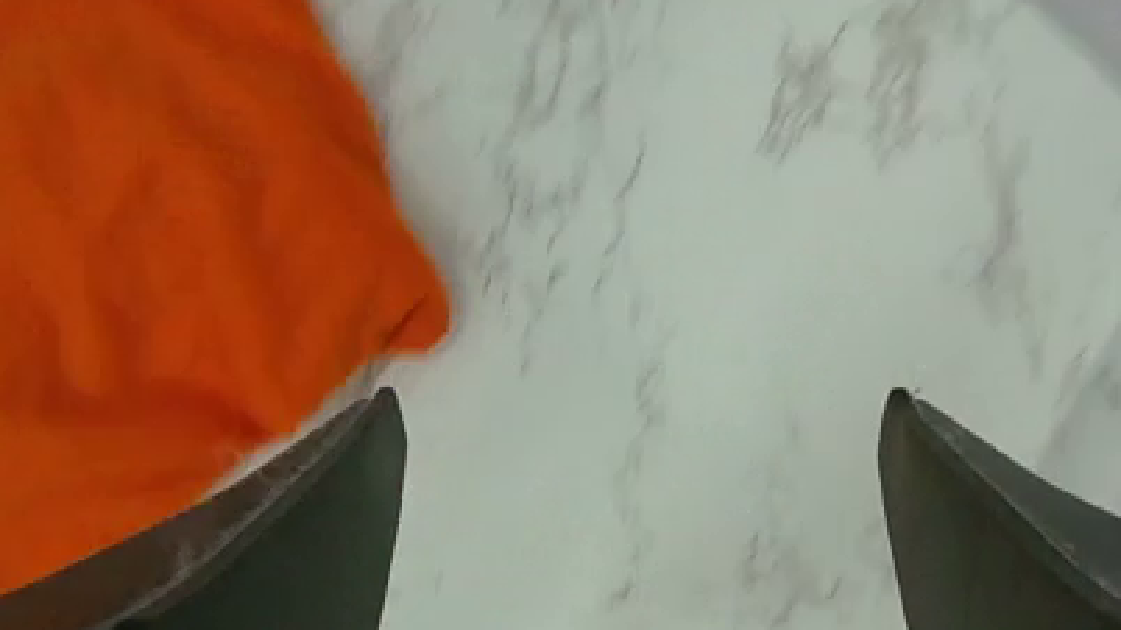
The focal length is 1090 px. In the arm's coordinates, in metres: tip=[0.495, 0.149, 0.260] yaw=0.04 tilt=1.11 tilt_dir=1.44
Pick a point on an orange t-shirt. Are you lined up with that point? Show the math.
Orange t-shirt: at (90, 241)
Where the gripper would land if lowered straight down: (420, 485)
Offset right in the image ≈ -0.103 m
Offset up in the image ≈ 0.071 m
Image right, in the arm's axes = (cos(yaw), sin(yaw)) = (cos(0.04), sin(0.04)) = (0.999, 0.040)
Image up, in the arm's axes = (-sin(yaw), cos(yaw)) = (-0.040, 0.999)
Move = offset right × image right + offset up × image up = -0.103 × (0.999, 0.040) + 0.071 × (-0.040, 0.999) = (-0.106, 0.067) m
Goal = tip + move = (0.495, 0.149) + (-0.106, 0.067) = (0.389, 0.216) m
Length of the move = √((-0.106)² + 0.067²) = 0.125 m
Lined up (within 0.02 m)? 0.125 ≥ 0.02, so no
